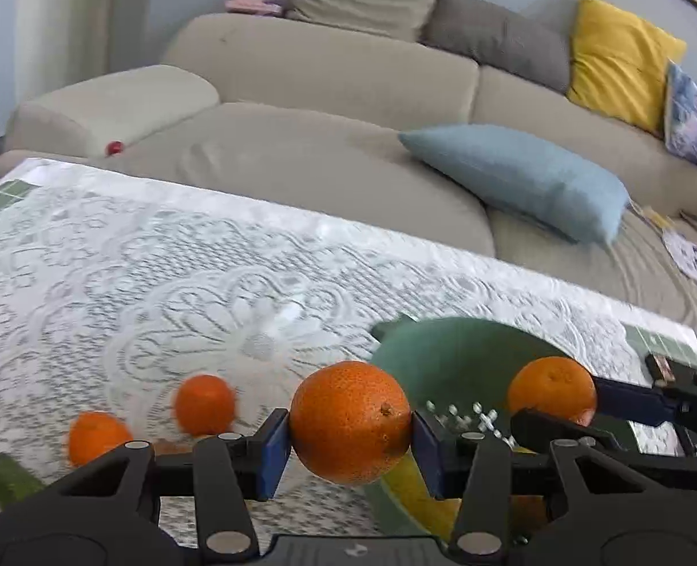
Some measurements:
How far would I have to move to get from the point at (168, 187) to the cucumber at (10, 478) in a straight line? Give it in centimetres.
48.8
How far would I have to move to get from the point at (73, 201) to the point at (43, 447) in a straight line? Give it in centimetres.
40.1
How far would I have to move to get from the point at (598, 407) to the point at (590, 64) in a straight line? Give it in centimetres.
135.0
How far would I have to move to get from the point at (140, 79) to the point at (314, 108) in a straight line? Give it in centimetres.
50.6
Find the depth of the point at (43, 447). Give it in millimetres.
224
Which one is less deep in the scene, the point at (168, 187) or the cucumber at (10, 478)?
cucumber at (10, 478)
